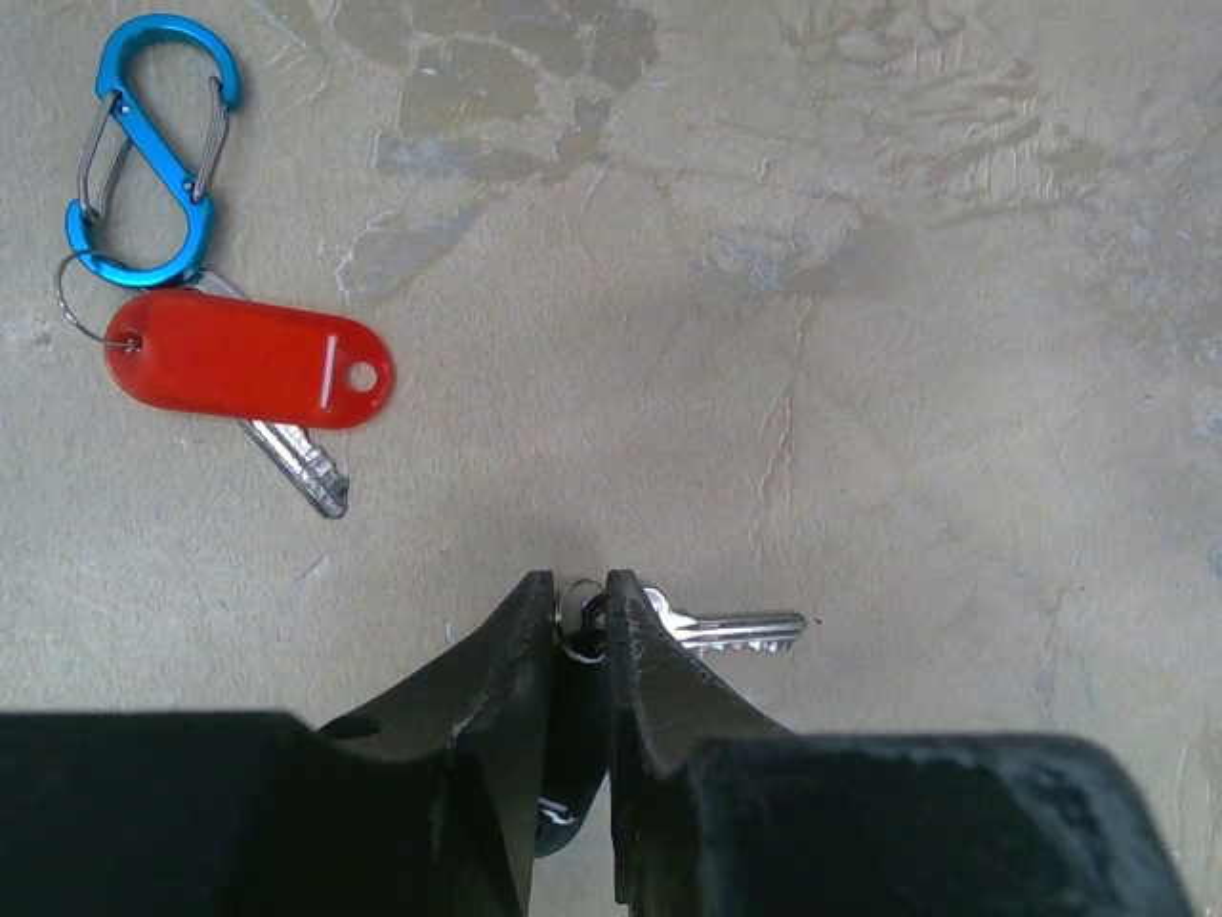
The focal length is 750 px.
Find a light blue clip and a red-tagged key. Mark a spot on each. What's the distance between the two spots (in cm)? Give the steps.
Light blue clip: at (134, 37), depth: about 13.3 cm
Red-tagged key: at (210, 354), depth: about 13.4 cm
Difference across the image: about 5.9 cm
Depth difference = 13.4 - 13.3 = 0.1 cm
Straight-line distance = sqrt(difference across the image^2 + depth difference^2) = sqrt(5.9^2 + 0.1^2) = 5.9 cm
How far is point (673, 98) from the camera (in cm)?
16.7
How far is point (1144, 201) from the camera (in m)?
0.204
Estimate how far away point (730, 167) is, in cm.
17.0
